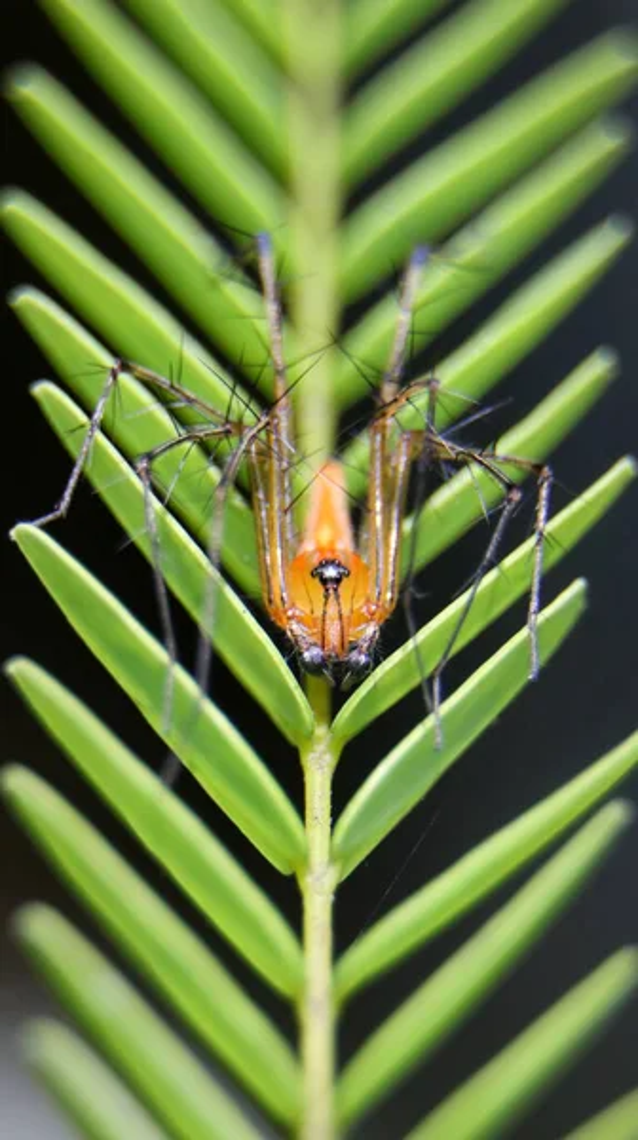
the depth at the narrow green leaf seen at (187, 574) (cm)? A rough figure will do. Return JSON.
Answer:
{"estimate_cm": 4}
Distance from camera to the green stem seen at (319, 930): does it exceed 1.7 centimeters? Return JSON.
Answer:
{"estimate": true}
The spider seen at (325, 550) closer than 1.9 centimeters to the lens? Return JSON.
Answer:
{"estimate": false}
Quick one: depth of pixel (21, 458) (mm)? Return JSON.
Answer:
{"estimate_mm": 55}
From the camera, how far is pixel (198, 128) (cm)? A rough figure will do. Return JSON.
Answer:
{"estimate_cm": 4}
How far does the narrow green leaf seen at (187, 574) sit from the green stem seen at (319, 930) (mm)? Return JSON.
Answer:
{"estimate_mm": 8}
